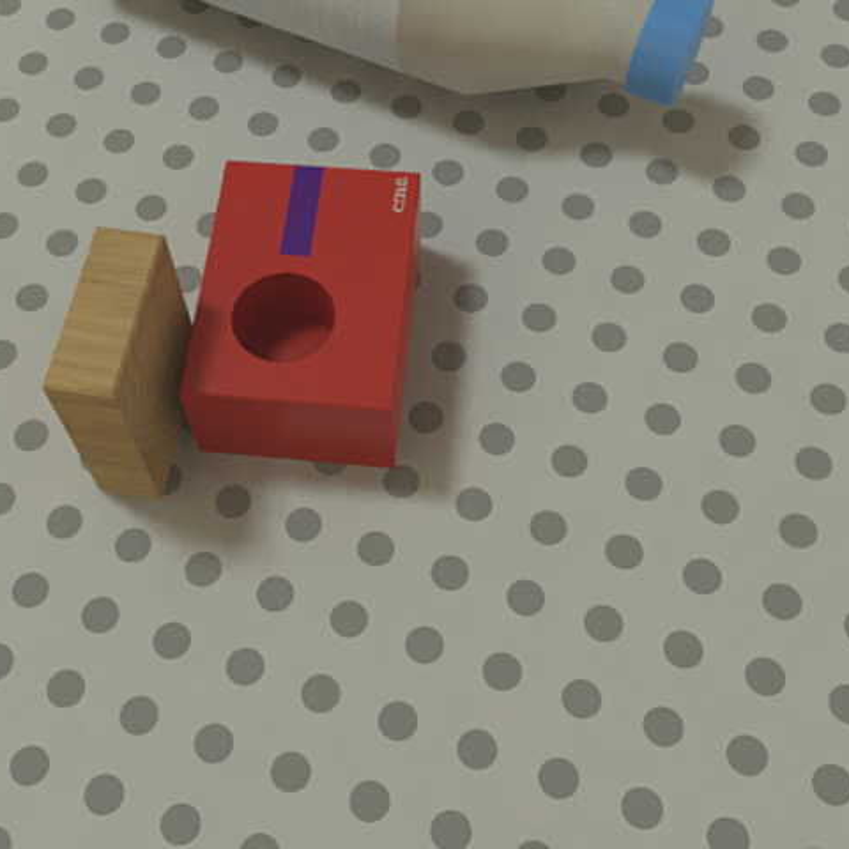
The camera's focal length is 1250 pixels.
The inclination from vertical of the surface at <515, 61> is 2°.
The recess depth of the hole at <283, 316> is 19mm.
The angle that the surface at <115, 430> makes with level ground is 90°.
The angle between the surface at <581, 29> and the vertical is 33°.
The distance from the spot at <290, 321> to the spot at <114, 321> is 62mm.
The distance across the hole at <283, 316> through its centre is 26mm.
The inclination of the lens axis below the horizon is 63°.
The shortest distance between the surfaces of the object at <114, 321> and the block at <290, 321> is 4mm.
